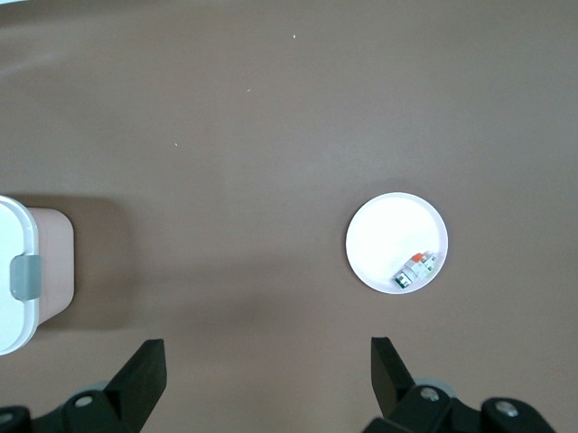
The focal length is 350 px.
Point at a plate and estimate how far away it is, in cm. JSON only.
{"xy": [396, 225], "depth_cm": 63.9}
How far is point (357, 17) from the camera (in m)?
0.629
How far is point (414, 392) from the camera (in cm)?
10.6
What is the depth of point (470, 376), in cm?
65.5
